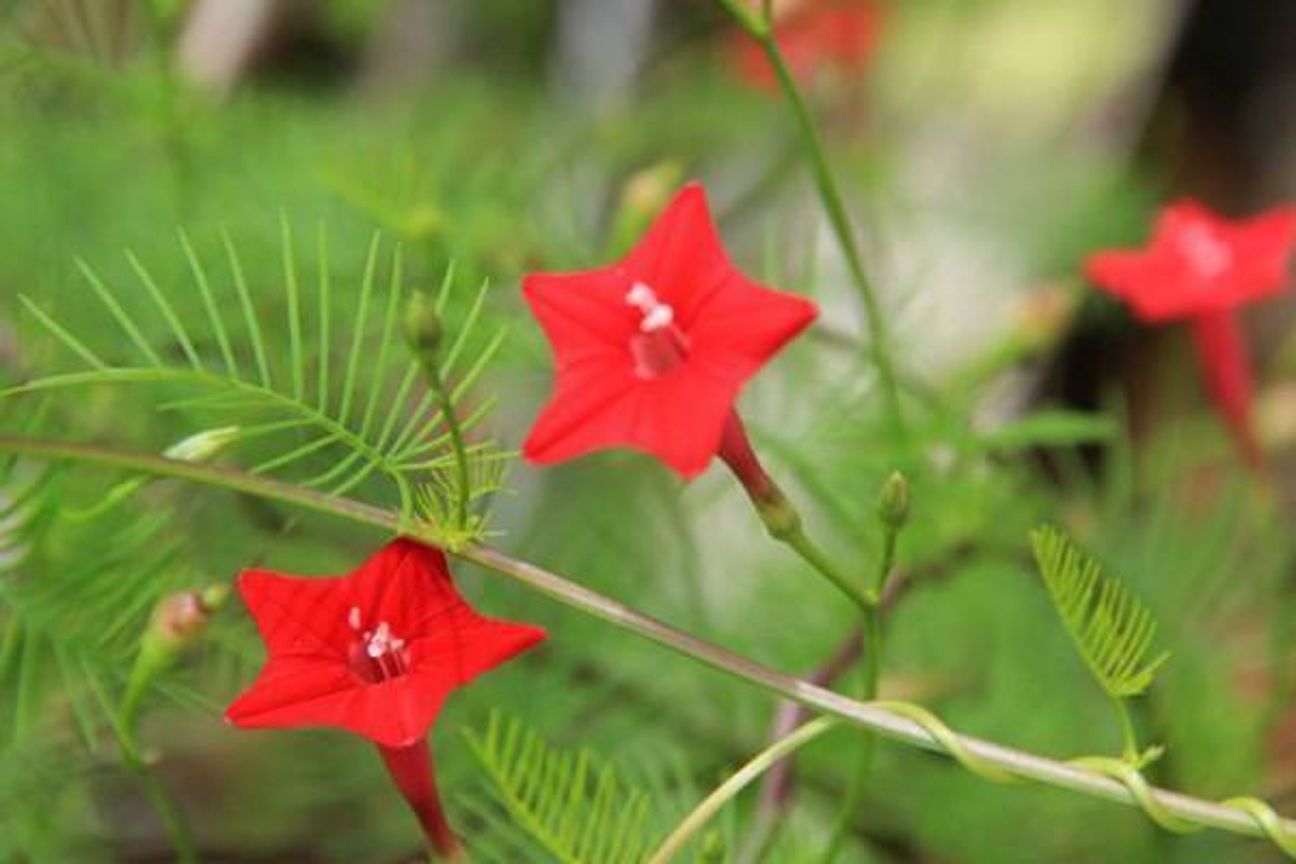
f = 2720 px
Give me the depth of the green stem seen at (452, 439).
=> About 16.8 cm from the camera.
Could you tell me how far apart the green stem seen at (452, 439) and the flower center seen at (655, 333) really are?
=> The distance is about 1.6 cm.
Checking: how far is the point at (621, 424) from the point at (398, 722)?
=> About 2.3 cm apart.
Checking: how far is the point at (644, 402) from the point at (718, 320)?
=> Approximately 0.8 cm.
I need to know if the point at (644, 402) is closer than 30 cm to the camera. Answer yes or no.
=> Yes
